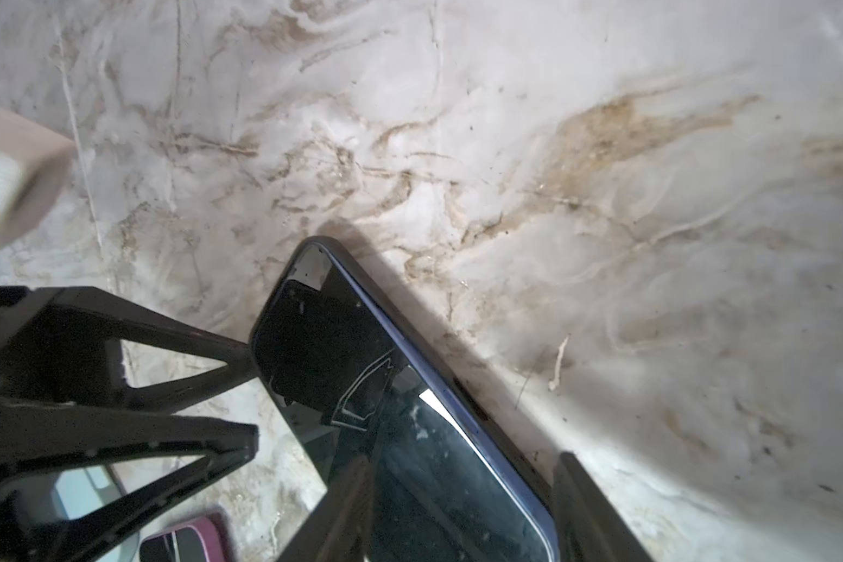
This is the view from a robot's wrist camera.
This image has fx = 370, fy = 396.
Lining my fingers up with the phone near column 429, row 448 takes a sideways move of 0.4 inches to the left.
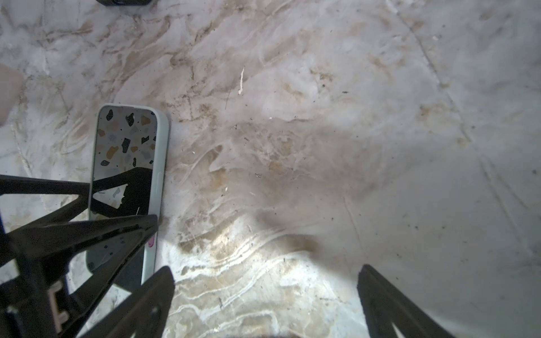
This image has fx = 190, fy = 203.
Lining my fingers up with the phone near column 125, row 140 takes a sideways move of 4.7 inches to the left.
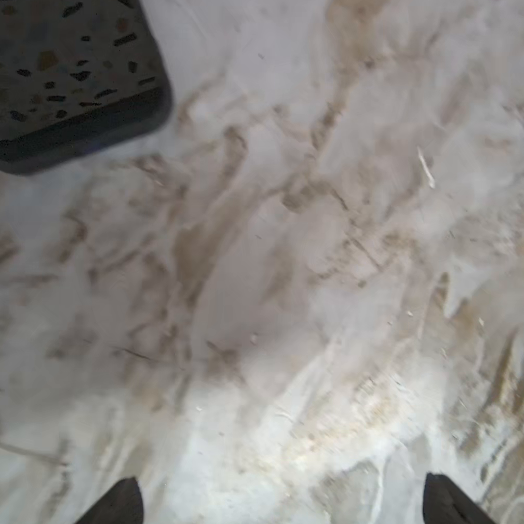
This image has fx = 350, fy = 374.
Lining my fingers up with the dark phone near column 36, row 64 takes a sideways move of 3.4 inches to the left.
